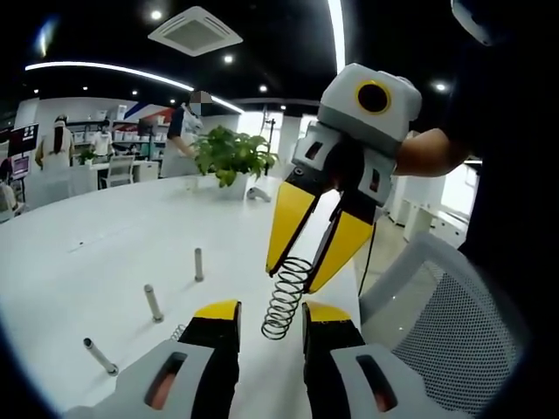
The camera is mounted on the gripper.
> How far away from the viewer does pixel [384, 160] sit? Give it in millimetres.
127
> What's the z-distance of pixel [363, 197] from the camera? Give it in millimetres.
105
> Let me know the depth of pixel [154, 87]. Give it in millimetres.
3212
> whats closer to the camera pixel [241, 288] or pixel [309, 72]
pixel [241, 288]
> Tell me the distance from the viewpoint to pixel [406, 152]. Give it in millimetres.
231
